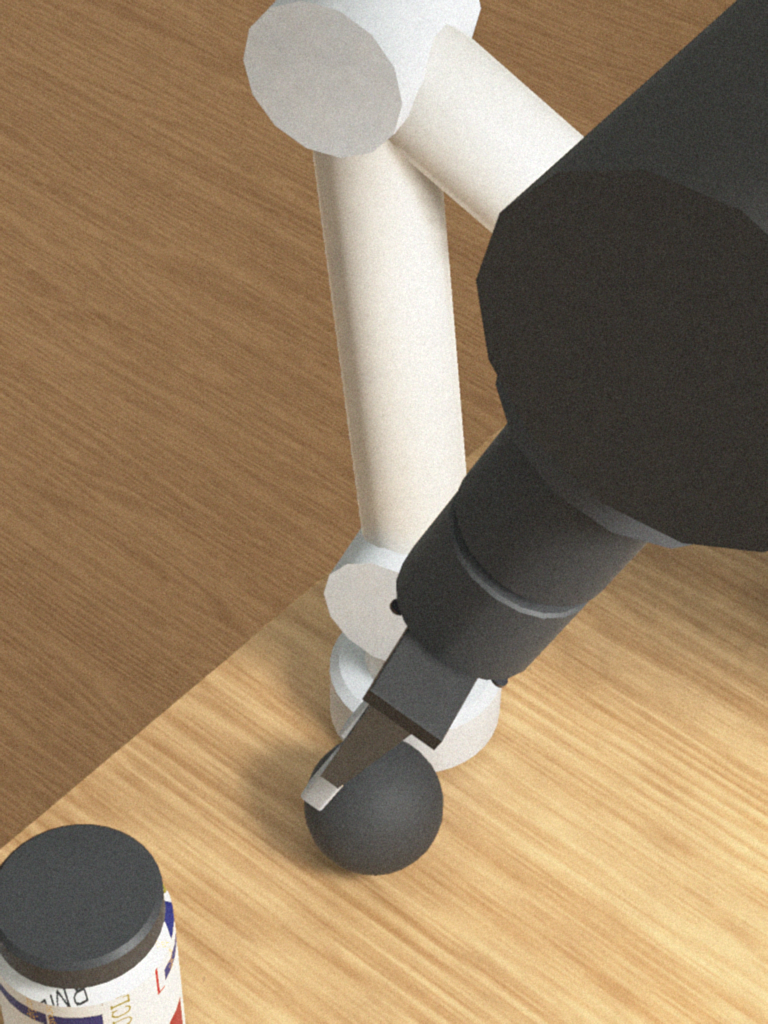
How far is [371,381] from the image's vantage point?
76.5 centimetres

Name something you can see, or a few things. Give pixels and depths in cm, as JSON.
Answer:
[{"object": "ball", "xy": [380, 814], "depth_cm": 82.4}]

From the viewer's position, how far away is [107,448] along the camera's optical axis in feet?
6.531

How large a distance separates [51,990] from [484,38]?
1.940 meters

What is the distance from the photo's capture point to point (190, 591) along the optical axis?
1.865 m

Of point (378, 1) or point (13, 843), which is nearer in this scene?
point (378, 1)

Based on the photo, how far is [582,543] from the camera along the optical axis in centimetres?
53.4

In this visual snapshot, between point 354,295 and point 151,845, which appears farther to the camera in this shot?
point 151,845

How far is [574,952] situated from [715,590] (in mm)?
211

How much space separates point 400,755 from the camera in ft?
2.749

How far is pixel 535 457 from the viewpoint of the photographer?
509 mm

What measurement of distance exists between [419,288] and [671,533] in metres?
0.272

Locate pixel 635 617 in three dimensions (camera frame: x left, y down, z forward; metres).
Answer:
(-0.115, 0.048, 0.963)

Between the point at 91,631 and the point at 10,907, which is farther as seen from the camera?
the point at 91,631

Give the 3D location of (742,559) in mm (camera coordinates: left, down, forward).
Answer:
(-169, 22, 990)

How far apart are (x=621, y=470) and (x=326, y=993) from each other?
1.321ft

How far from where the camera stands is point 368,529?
82.6cm

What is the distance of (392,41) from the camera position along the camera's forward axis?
65.5 cm
